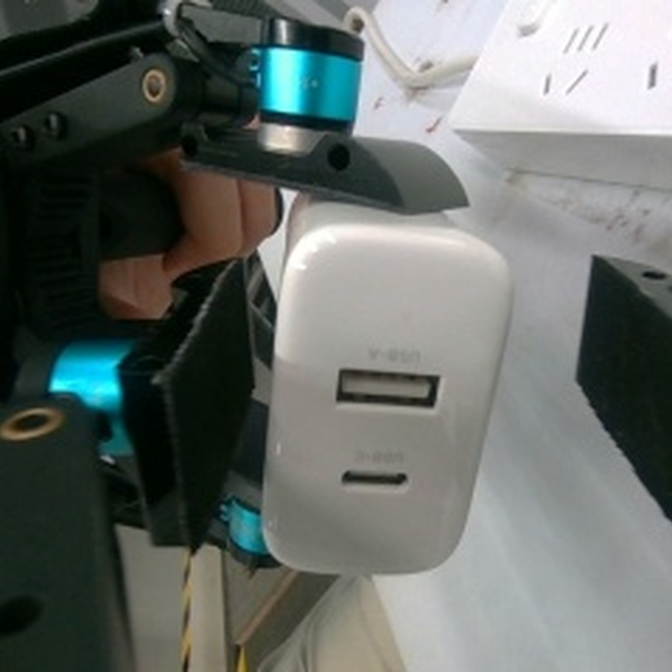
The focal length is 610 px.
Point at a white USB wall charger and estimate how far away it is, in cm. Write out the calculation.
Pixel: (393, 326)
Opposite edges: (275, 380), (488, 408)
Size in the image = √((488 − 275)² + (408 − 380)²) = 215 px
True size ≈ 2.4 cm
Distance = focal length × true size / size in the image = 610 × 2.4 / 215 = 6.8 cm
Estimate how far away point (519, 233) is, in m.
0.219
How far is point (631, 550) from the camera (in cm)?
13.9
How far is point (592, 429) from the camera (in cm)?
16.1
